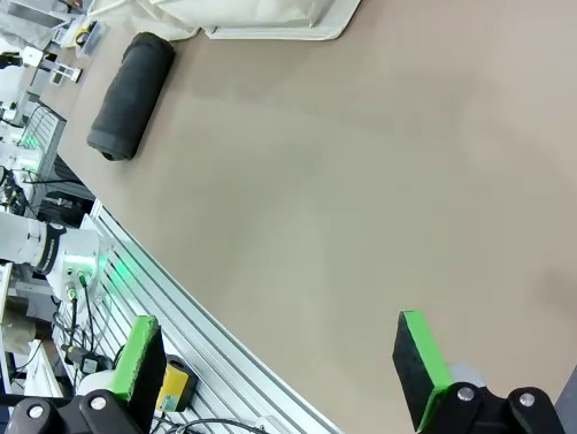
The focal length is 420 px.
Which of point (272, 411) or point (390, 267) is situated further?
point (272, 411)

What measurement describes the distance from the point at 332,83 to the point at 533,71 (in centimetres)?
19.9

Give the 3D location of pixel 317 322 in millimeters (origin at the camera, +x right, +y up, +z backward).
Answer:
(25, -90, -350)

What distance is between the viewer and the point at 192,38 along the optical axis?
0.637 meters

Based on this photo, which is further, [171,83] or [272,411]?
[171,83]

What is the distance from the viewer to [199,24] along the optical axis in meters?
0.518

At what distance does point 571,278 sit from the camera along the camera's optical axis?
8.95 inches

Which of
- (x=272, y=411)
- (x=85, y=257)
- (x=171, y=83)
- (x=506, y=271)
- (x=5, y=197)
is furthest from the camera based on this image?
(x=5, y=197)

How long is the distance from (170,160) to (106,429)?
1.728 feet

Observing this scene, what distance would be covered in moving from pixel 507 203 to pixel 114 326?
0.847 meters

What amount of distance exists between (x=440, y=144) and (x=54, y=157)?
1950 mm

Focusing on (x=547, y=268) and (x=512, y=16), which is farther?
(x=512, y=16)

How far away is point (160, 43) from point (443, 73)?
1.538 ft

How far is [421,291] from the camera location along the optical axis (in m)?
0.297

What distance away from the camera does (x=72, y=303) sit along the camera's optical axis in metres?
0.951

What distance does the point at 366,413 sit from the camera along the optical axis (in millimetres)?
297

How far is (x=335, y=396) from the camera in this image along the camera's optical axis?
12.58 inches

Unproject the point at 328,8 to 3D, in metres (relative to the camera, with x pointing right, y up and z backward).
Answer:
(0.041, 0.214, -0.394)

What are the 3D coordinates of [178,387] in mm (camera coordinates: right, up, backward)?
(-178, -276, -626)

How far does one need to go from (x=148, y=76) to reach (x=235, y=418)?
0.544 meters

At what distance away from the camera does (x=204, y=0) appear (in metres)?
0.433

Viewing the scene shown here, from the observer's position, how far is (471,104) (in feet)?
0.994

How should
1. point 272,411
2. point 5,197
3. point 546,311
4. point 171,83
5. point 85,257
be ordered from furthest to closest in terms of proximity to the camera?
1. point 5,197
2. point 85,257
3. point 171,83
4. point 272,411
5. point 546,311
